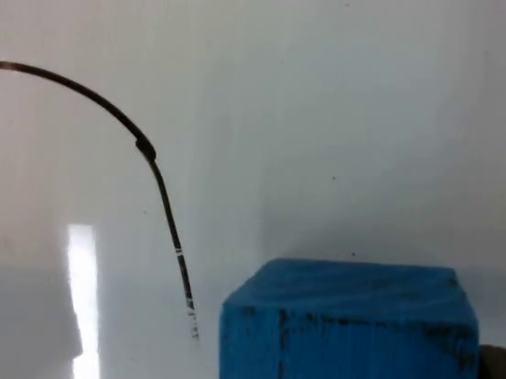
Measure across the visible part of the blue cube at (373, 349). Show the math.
Actual size ≈ 4.8 cm
Opposite edges: (220, 349), (479, 349)
Size in the image = 479 - 220 = 259 px
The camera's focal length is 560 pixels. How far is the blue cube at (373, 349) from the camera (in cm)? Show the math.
Depth = focal length * actual size / size in the image = 560 * 4.8 / 259 = 10.4 cm
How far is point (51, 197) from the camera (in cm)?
16.8
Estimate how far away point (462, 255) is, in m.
0.146
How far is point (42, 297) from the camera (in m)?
0.173
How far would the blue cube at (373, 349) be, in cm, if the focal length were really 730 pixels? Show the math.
Depth = focal length * actual size / size in the image = 730 * 4.8 / 259 = 13.5 cm
